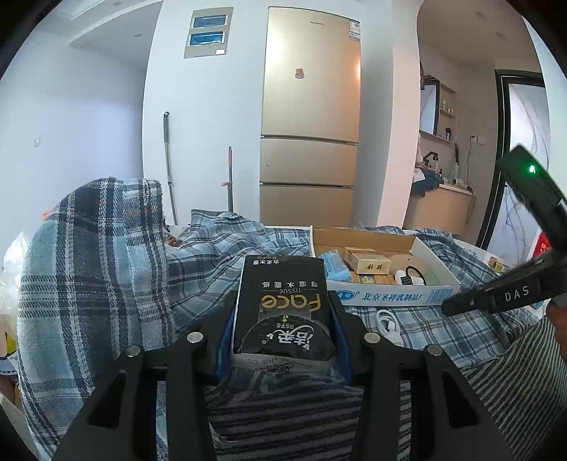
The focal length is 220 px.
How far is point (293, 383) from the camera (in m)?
0.139
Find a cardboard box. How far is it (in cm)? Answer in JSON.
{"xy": [365, 295], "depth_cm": 26.4}
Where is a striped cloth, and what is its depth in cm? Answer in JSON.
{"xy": [103, 285], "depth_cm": 7.3}
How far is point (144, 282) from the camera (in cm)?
9.4
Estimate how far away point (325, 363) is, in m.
0.081
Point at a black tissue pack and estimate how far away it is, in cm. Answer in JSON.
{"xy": [282, 319], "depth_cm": 9.2}
